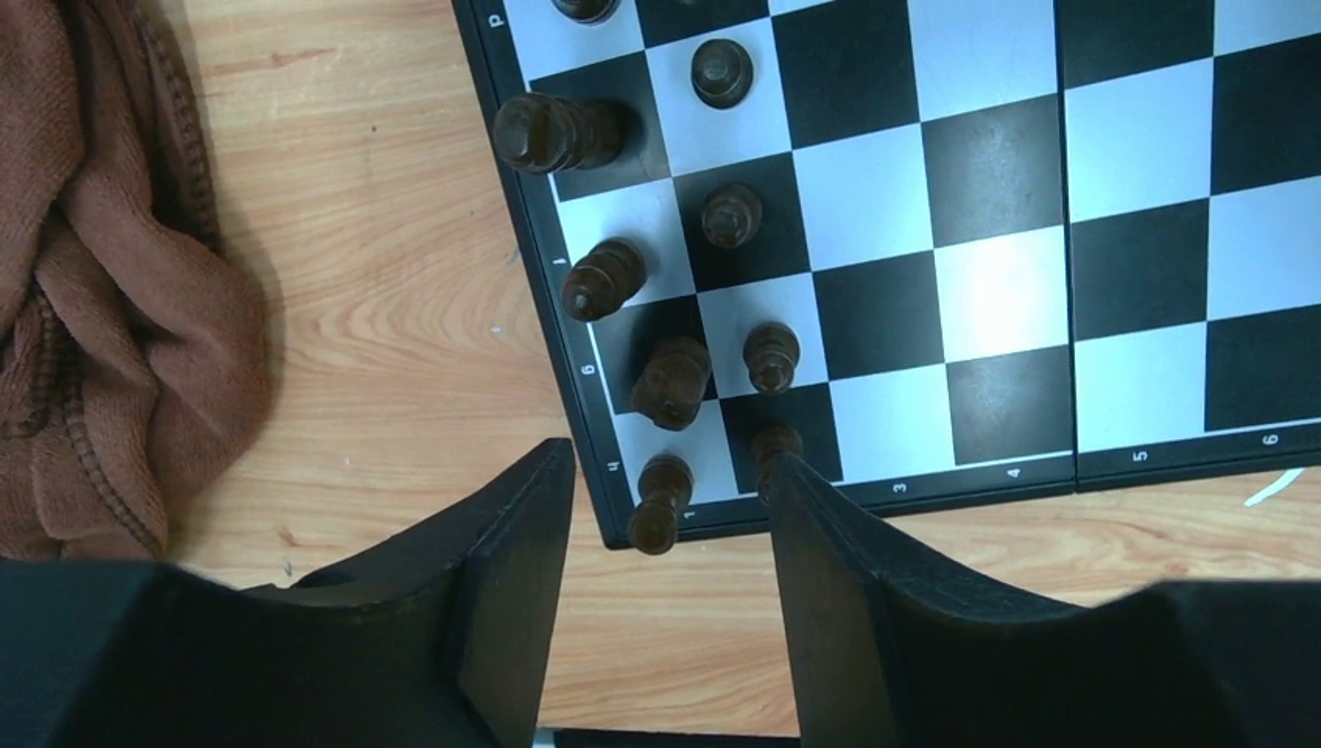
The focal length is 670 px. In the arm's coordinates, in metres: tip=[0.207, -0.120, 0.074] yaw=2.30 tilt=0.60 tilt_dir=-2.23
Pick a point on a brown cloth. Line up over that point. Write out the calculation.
Brown cloth: at (134, 393)
Spot straight below the gripper: (677, 441)
Offset right in the picture ≈ -0.173 m
Offset up in the picture ≈ -0.005 m (measured parallel to the ground, though from here the point appears above the landing spot)
Picture right, in the arm's axes = (cos(yaw), sin(yaw)) = (cos(2.30), sin(2.30)) = (-0.666, 0.746)
Picture up, in the arm's axes = (-sin(yaw), cos(yaw)) = (-0.746, -0.666)
Move = offset right * picture right + offset up * picture up = -0.173 * (-0.666, 0.746) + (-0.005) * (-0.746, -0.666) = (0.119, -0.126) m
Goal = tip + move = (0.207, -0.120) + (0.119, -0.126) = (0.326, -0.246) m
Distance to move = sqrt(0.119^2 + (-0.126)^2) = 0.173 m
Lined up before moving (within 0.02 m)? 0.173 >= 0.02, so no
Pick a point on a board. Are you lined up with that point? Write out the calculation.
Board: at (1030, 164)
Spot straight below the gripper: (677, 441)
Offset right in the picture ≈ 0.082 m
Offset up in the picture ≈ 0.066 m
Picture right, in the arm's axes = (cos(yaw), sin(yaw)) = (cos(2.30), sin(2.30)) = (-0.666, 0.746)
Picture up, in the arm's axes = (-sin(yaw), cos(yaw)) = (-0.746, -0.666)
Move = offset right * picture right + offset up * picture up = 0.082 * (-0.666, 0.746) + 0.066 * (-0.746, -0.666) = (-0.104, 0.017) m
Goal = tip + move = (0.207, -0.120) + (-0.104, 0.017) = (0.103, -0.103) m
Distance to move = sqrt((-0.104)^2 + 0.017^2) = 0.105 m
Lined up (within 0.02 m)? 0.105 >= 0.02, so no
